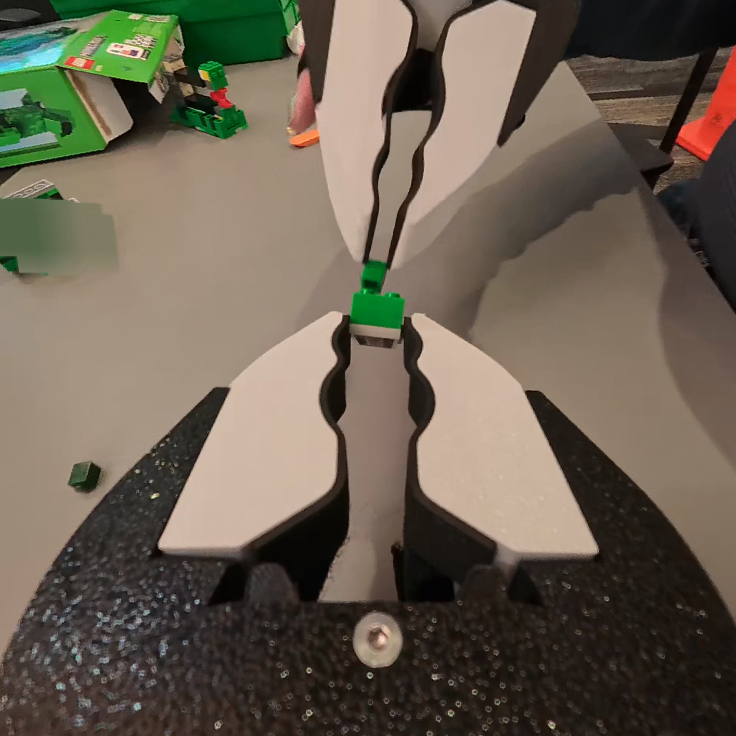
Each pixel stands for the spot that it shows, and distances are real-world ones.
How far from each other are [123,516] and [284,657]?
0.120ft

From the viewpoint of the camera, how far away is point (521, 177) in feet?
1.027

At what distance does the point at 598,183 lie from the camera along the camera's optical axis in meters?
0.298

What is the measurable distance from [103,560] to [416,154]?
0.145 meters

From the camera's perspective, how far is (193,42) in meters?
0.533

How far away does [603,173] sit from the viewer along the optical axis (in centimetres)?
30.4

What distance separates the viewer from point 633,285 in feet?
0.767

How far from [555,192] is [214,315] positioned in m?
0.253

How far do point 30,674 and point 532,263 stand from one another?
26.7 centimetres

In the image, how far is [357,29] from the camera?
0.431 ft

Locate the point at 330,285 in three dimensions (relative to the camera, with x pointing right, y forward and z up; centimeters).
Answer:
(-2.4, 26.1, 5.3)

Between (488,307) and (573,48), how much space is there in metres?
0.171

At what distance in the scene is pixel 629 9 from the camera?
225 millimetres

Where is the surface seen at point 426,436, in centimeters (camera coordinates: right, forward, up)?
(1.2, 8.3, -1.3)

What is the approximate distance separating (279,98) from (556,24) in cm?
42.0

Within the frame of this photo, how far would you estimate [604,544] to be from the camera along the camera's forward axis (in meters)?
0.065

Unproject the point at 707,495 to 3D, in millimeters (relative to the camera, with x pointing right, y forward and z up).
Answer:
(132, 164, -49)

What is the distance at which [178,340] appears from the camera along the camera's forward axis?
246 millimetres
